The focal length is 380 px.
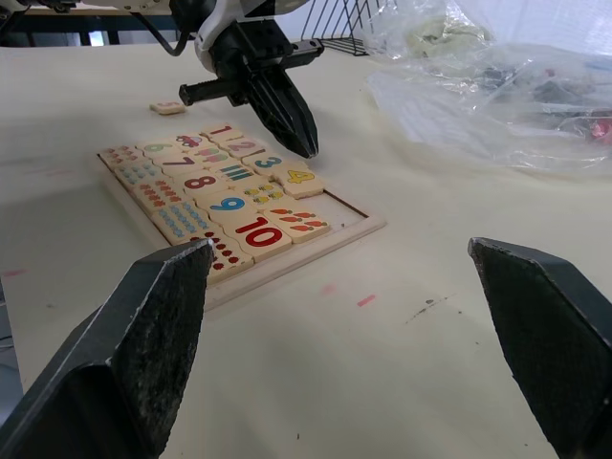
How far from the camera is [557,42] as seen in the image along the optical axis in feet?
2.147

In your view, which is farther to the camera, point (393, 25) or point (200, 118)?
point (393, 25)

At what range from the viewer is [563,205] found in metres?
0.276

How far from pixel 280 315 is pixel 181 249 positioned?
0.305 feet

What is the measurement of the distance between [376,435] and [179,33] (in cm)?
30.9

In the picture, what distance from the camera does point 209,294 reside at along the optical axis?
6.98 inches

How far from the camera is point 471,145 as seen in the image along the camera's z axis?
1.113 feet

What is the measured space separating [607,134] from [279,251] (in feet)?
1.201

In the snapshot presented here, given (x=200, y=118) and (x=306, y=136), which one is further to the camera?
(x=200, y=118)

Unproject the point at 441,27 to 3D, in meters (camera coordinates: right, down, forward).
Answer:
(0.218, -0.327, 0.595)

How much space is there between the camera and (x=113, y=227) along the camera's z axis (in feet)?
0.720

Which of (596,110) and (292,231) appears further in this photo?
(596,110)

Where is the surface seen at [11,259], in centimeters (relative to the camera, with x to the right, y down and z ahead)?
(-15.4, 1.6, 19.2)

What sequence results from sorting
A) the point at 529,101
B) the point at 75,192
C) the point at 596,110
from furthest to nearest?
1. the point at 529,101
2. the point at 596,110
3. the point at 75,192

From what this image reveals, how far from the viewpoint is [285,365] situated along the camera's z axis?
5.90 inches

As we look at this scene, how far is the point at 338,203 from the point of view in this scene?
10.10 inches

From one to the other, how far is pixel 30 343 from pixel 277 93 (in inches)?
8.53

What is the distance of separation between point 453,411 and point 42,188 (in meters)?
0.279

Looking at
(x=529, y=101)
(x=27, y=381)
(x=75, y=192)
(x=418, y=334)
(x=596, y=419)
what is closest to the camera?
(x=596, y=419)

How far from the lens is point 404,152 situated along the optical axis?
337 millimetres

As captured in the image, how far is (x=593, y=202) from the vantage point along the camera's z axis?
0.281 metres

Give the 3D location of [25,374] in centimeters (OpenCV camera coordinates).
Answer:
(-10.6, 5.5, 13.9)

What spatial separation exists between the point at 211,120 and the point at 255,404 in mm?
309
